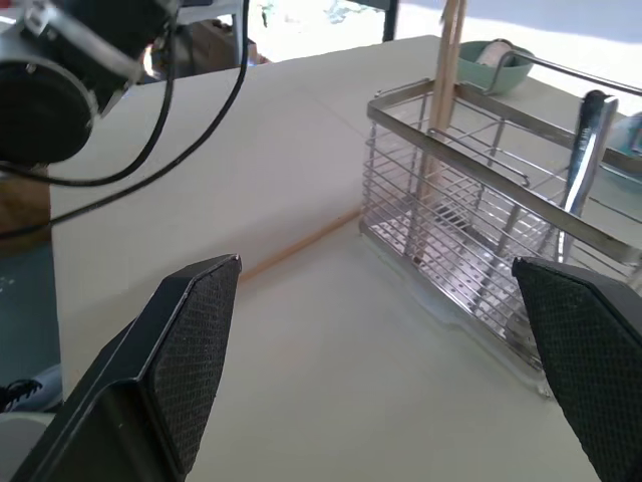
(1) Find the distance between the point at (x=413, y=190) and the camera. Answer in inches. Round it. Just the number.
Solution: 12
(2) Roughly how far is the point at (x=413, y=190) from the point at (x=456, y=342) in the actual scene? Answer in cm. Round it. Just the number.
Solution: 12
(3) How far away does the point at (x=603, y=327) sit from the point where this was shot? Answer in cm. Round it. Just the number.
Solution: 7
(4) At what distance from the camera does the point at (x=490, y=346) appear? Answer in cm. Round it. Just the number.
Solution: 30
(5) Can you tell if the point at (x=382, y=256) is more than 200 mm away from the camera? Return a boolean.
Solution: true
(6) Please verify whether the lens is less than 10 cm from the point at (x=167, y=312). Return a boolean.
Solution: true
